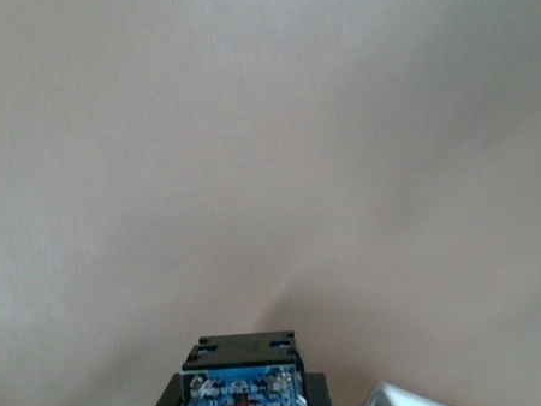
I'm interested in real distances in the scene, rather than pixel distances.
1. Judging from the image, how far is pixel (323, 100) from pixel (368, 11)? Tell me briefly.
About 0.063 m apart.
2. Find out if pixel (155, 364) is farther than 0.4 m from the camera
No.
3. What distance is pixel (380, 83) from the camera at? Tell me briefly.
The depth is 0.317 m.
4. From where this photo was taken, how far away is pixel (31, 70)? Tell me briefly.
Pixel (31, 70) sits about 0.302 m away.
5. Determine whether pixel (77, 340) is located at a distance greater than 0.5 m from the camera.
No.
